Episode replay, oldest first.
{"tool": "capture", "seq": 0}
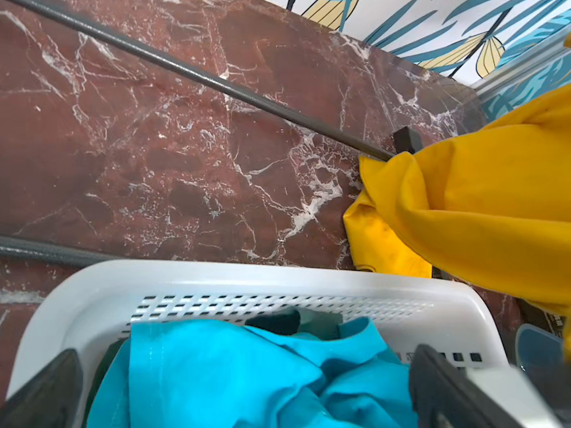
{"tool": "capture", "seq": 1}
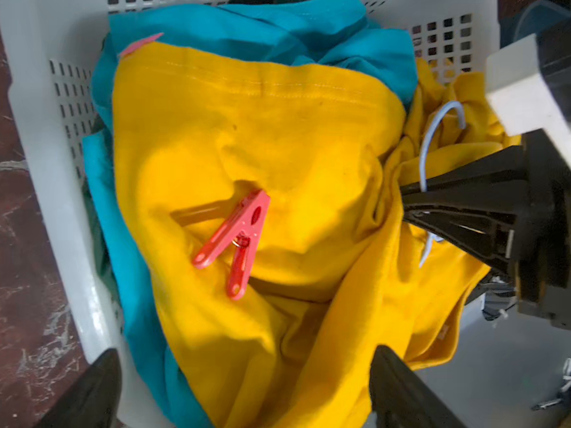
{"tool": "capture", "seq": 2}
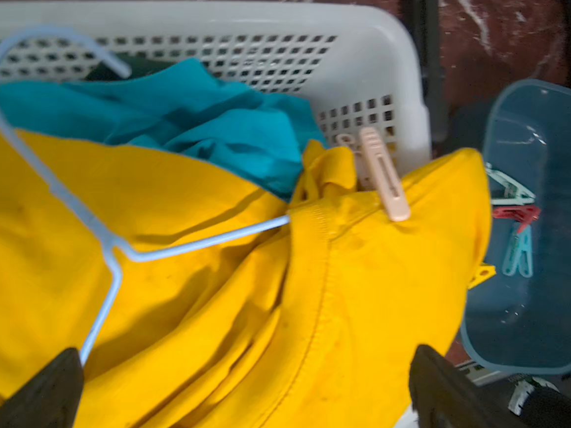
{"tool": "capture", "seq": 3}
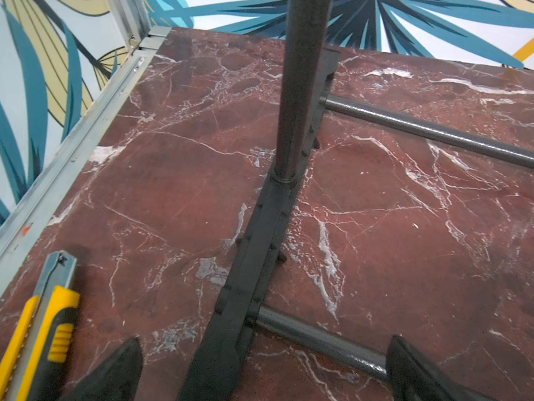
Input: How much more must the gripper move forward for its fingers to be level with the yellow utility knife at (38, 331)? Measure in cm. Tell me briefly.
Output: Something like 3.8 cm.
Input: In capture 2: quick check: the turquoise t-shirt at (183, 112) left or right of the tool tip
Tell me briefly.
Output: That's left.
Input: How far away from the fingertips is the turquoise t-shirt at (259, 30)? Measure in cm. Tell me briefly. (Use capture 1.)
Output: It measures 18.9 cm.
